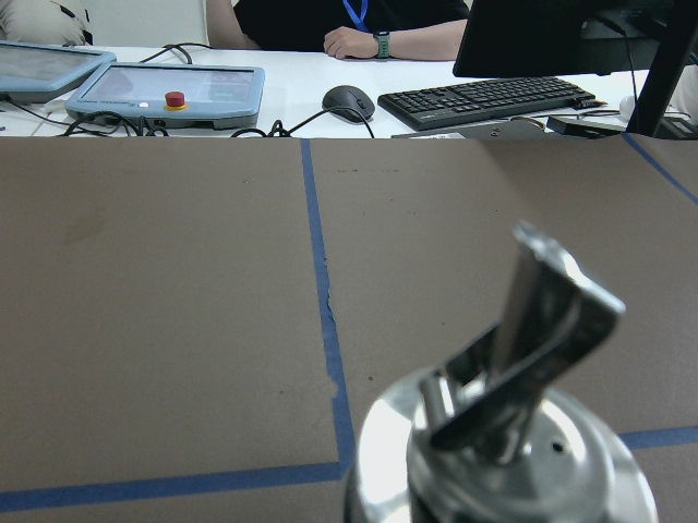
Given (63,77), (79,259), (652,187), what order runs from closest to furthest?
1. (79,259)
2. (652,187)
3. (63,77)

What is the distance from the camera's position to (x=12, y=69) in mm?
882

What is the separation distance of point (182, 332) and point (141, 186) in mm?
198

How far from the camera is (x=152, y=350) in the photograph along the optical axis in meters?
0.317

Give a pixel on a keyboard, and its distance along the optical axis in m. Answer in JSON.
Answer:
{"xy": [480, 100], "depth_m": 0.952}

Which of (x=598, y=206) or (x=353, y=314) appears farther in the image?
(x=598, y=206)

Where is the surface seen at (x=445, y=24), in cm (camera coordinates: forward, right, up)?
(120.5, 22.7, 56.3)

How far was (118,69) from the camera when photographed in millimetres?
920

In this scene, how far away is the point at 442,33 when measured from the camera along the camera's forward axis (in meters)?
1.188

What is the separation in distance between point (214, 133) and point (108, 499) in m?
0.647

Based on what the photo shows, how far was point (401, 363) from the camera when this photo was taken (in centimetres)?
32.4

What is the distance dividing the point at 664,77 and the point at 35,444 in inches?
30.78

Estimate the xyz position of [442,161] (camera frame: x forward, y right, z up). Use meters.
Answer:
(0.555, 0.101, 0.108)

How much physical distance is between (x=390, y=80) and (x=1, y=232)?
2.763 feet

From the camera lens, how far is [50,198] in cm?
44.0

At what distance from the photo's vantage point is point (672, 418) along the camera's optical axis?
0.999 ft

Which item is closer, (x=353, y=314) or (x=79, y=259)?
(x=353, y=314)

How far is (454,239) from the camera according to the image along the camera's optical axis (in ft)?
1.438
